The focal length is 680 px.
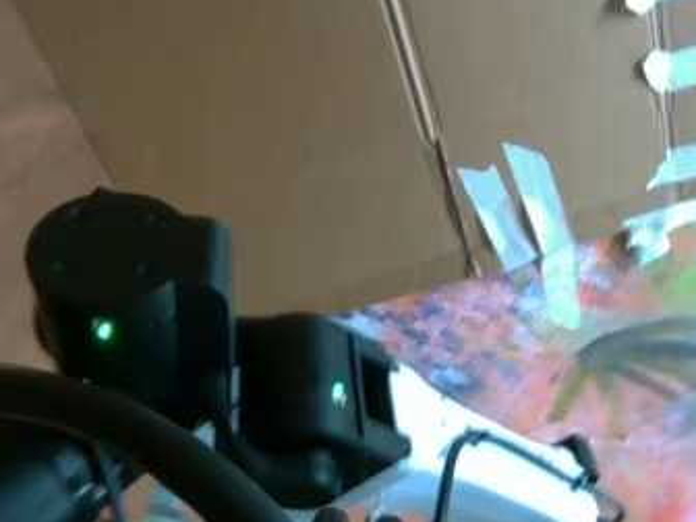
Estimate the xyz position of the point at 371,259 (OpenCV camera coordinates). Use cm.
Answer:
(3.6, 0.0, 100.9)

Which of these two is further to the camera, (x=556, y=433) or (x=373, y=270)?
(x=556, y=433)

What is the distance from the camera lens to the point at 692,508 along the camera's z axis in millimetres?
1277

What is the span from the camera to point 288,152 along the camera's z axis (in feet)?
3.057

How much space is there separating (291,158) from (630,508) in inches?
37.55

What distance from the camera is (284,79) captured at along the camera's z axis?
88.6cm

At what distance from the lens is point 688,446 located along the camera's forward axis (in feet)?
3.944

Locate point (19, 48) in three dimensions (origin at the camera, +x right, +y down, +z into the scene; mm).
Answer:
(-390, -252, 825)

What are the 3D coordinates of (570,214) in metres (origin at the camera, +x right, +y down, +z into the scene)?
(0.324, -0.067, 0.978)

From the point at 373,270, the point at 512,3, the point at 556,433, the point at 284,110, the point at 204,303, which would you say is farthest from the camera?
the point at 556,433

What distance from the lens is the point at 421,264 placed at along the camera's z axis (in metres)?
1.013

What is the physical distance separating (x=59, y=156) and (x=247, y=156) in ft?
0.775

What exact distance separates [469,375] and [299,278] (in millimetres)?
339

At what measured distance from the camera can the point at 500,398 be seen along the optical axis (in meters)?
1.145

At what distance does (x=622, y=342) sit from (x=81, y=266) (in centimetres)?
102.6

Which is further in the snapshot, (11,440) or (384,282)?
(384,282)

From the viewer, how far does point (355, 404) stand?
0.971ft

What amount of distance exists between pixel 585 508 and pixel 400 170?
0.614 m

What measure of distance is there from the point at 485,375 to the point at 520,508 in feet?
2.517

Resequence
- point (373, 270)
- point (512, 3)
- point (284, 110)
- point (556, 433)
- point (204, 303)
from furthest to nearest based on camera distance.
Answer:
point (556, 433)
point (373, 270)
point (284, 110)
point (512, 3)
point (204, 303)

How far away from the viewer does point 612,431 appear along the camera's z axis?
1.185 metres

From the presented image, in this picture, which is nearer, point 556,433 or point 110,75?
point 110,75

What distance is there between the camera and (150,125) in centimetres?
91.4
